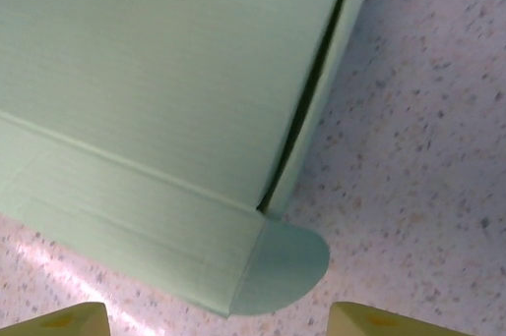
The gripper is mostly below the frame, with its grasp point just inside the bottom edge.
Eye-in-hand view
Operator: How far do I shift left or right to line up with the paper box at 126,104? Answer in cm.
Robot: Measured sideways from the fingers, the position of the paper box at 126,104 is 3.3 centimetres left.
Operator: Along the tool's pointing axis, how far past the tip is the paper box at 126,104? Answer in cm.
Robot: The forward distance from the fingertips along the approach axis to the paper box at 126,104 is 7.0 centimetres.
